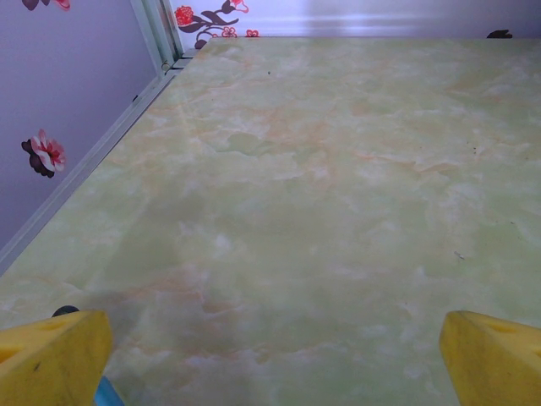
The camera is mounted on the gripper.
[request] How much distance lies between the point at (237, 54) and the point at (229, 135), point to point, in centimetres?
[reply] 16.1 centimetres.
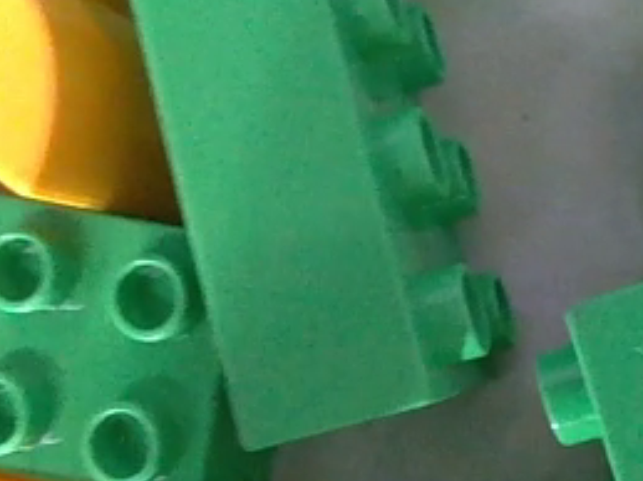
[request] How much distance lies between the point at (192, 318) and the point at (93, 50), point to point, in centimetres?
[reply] 3.0 centimetres.
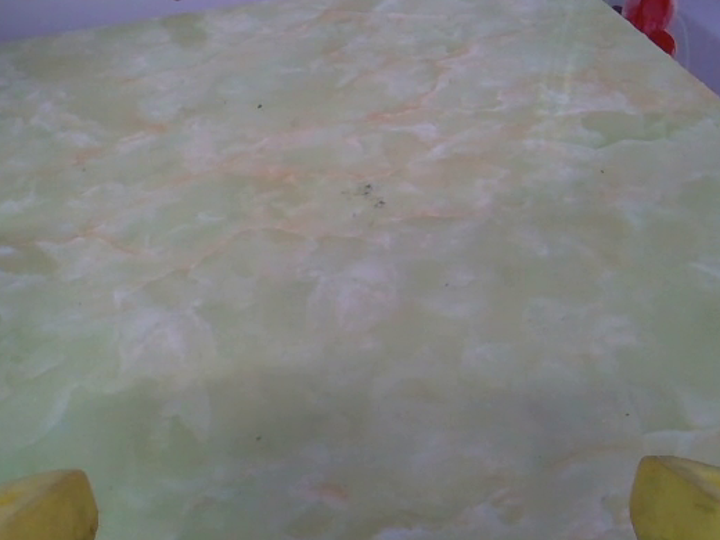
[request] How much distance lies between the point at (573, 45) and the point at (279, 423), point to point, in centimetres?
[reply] 27.6 centimetres.
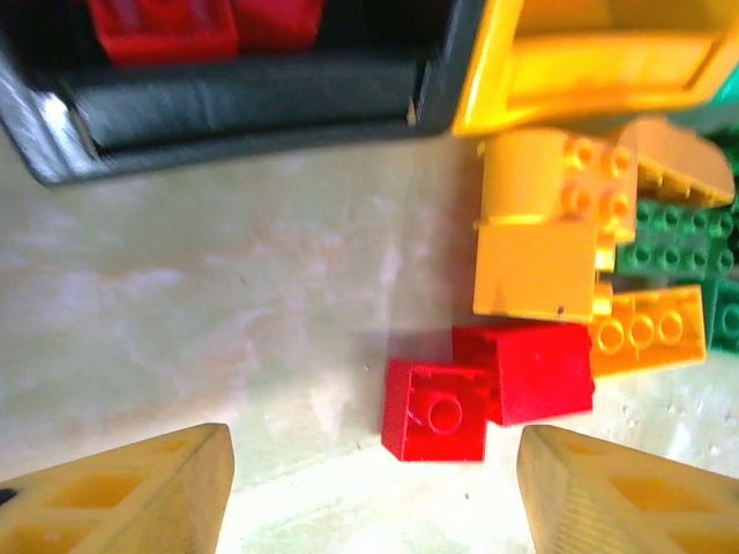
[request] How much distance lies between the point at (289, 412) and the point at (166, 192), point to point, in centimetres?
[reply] 8.6 centimetres.
